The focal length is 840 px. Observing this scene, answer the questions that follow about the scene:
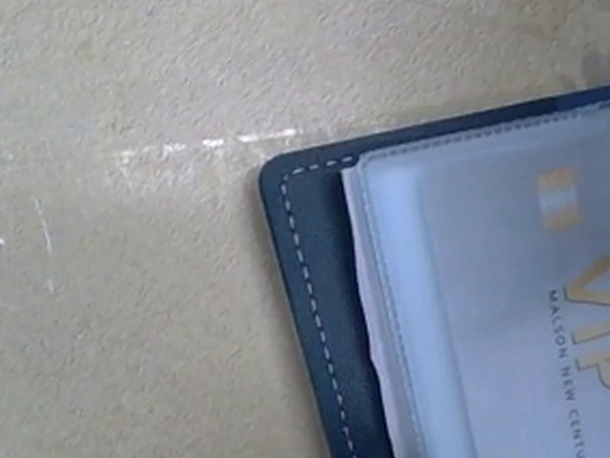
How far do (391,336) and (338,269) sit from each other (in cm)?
1.5

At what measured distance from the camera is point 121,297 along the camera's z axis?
14.9cm

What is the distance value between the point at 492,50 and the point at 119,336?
8.7 centimetres

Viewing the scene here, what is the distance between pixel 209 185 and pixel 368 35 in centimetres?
4.0

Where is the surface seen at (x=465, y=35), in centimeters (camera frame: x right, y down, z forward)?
(3.1, -3.7, 16.3)

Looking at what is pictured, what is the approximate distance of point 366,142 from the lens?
0.156 meters

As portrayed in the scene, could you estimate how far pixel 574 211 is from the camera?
156 mm

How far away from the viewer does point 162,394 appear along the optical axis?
0.491ft

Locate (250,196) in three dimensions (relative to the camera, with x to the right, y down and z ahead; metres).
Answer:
(-0.009, -0.005, 0.154)

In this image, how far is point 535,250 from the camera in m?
0.154

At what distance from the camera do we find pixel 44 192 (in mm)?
147

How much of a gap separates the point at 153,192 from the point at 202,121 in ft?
0.049

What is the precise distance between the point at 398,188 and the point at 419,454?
0.048 meters

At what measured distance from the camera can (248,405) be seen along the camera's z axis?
6.01 inches

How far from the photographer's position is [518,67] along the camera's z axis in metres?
0.165

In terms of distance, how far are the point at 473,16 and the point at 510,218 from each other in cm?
4.0

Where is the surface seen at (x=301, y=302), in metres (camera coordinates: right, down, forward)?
(0.000, 0.013, 0.150)

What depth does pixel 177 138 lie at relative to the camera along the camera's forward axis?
5.98 inches
